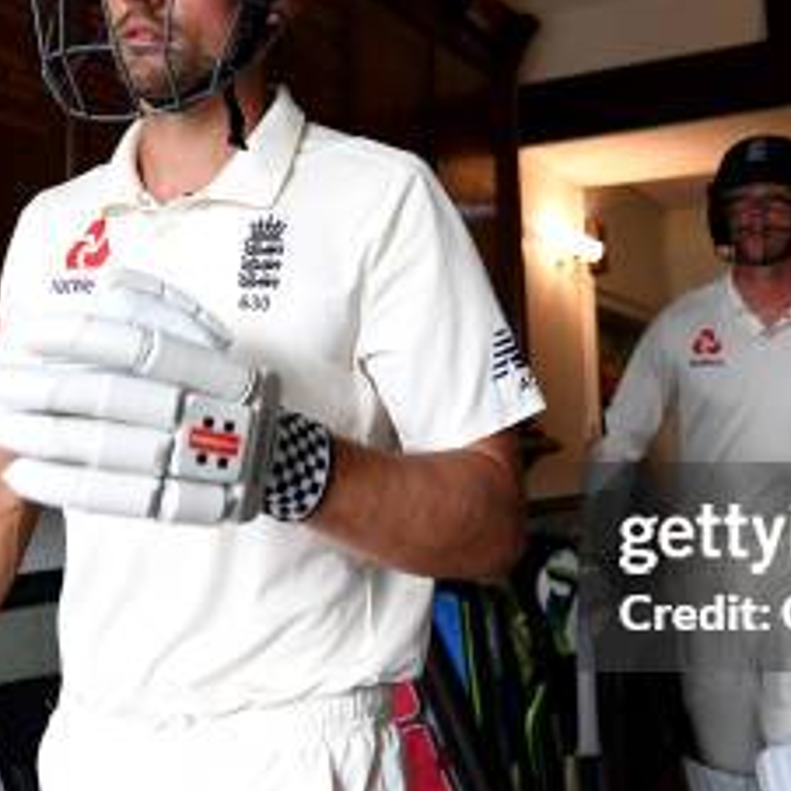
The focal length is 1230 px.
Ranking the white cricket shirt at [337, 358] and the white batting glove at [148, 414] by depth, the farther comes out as the white cricket shirt.
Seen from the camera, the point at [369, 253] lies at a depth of 1.22 m.
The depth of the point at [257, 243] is 1.24 m.
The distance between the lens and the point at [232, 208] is 1.26 m.
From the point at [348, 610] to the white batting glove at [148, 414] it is 0.38 m.
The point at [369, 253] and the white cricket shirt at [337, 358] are 0.11 m apart.
